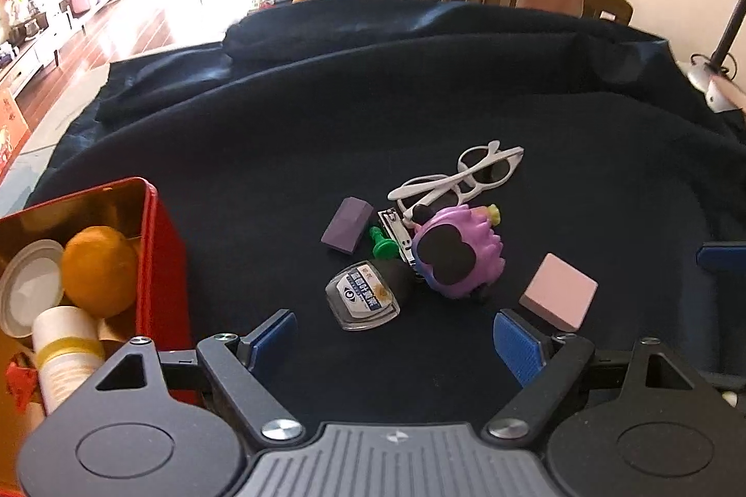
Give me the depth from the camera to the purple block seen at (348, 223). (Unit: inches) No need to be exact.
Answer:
10 in
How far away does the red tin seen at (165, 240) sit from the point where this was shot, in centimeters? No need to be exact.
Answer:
20 cm
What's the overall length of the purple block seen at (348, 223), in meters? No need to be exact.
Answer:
0.04 m
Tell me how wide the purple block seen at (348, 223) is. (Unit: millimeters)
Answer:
22 mm
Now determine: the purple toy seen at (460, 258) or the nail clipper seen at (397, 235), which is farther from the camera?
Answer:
the nail clipper
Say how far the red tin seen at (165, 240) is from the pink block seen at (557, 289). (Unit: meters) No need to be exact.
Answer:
0.24 m
